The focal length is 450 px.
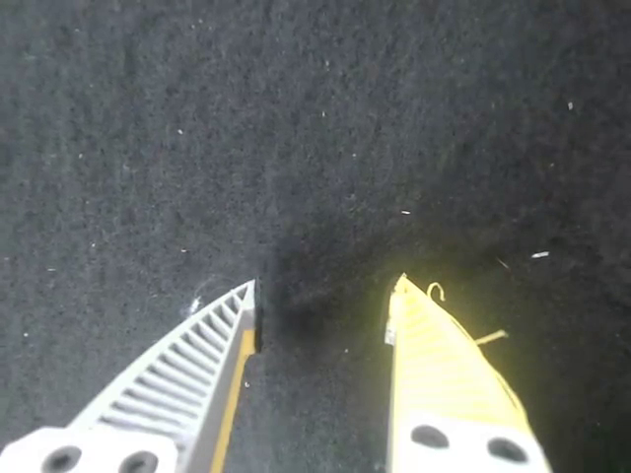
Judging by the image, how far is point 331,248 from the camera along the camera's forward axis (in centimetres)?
13.0

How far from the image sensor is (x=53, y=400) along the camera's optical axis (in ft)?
0.471

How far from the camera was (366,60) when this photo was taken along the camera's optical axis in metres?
0.128

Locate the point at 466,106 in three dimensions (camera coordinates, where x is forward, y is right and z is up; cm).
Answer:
(12.4, 4.5, 3.4)

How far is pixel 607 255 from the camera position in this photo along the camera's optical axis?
12.1cm

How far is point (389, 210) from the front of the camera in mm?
128

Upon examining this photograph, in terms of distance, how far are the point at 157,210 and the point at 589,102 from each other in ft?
0.411

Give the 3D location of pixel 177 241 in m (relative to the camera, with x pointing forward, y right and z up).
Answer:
(0.136, -0.038, -0.004)

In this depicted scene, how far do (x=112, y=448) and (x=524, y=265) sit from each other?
0.108m

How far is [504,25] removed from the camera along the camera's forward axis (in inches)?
4.82

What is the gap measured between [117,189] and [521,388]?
0.131m

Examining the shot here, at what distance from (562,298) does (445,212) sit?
0.128 ft

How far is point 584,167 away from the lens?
121 mm

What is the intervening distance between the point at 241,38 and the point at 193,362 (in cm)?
9.2

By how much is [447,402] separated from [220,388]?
4.4 cm

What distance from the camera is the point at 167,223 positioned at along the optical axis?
0.448 feet

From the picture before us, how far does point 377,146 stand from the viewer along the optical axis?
0.419 feet

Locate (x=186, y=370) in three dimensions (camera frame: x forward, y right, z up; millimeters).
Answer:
(91, -24, -28)
